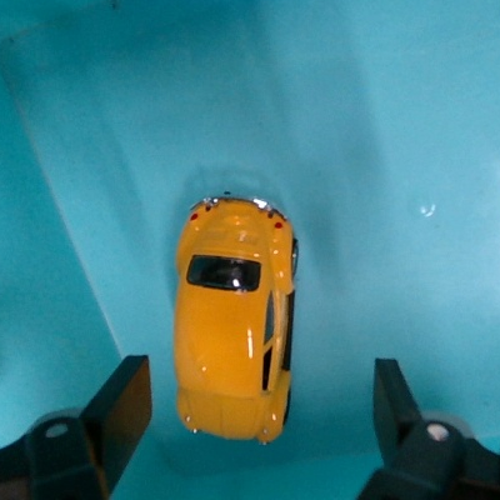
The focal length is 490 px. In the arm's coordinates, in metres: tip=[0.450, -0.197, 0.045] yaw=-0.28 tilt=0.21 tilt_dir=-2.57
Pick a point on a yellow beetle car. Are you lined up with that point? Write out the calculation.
Yellow beetle car: pixel (236, 250)
Spot straight below the gripper: (271, 358)
Offset right in the image ≈ -0.012 m
Offset up in the image ≈ 0.039 m
Image right, in the arm's axes = (cos(yaw), sin(yaw)) = (cos(-0.28), sin(-0.28)) = (0.961, -0.276)
Image up, in the arm's axes = (-sin(yaw), cos(yaw)) = (0.276, 0.961)
Move = offset right · image right + offset up · image up = -0.012 · (0.961, -0.276) + 0.039 · (0.276, 0.961) = (-0.001, 0.041) m
New position = tip + move = (0.450, -0.197) + (-0.001, 0.041) = (0.449, -0.156) m
Length of the move = √((-0.001)² + 0.041²) = 0.041 m
Lined up (within 0.02 m)? 0.041 ≥ 0.02, so no
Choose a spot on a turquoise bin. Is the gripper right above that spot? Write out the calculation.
Turquoise bin: pixel (450, 81)
Spot straight below the gripper: (271, 358)
Offset right in the image ≈ 0.062 m
Offset up in the image ≈ 0.096 m
Image right, in the arm's axes = (cos(yaw), sin(yaw)) = (cos(-0.28), sin(-0.28)) = (0.961, -0.276)
Image up, in the arm's axes = (-sin(yaw), cos(yaw)) = (0.276, 0.961)
Move = offset right · image right + offset up · image up = 0.062 · (0.961, -0.276) + 0.096 · (0.276, 0.961) = (0.086, 0.075) m
New position = tip + move = (0.450, -0.197) + (0.086, 0.075) = (0.536, -0.122) m
Length of the move = √(0.086² + 0.075²) = 0.114 m
Lined up (within 0.02 m)? 0.114 ≥ 0.02, so no
